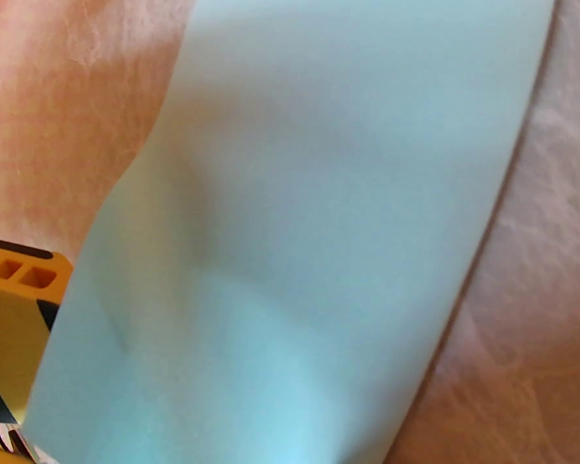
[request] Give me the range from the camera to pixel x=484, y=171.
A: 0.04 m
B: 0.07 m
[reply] B
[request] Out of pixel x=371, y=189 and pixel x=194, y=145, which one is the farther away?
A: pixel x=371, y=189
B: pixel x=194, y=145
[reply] B
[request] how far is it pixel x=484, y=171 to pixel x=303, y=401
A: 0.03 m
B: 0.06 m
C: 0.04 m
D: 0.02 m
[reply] B
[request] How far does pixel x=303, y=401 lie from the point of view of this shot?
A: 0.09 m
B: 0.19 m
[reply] A
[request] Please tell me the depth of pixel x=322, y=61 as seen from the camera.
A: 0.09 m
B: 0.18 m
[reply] A
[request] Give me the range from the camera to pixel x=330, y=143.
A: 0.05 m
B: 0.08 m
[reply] B
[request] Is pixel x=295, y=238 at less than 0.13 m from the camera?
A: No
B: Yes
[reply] B
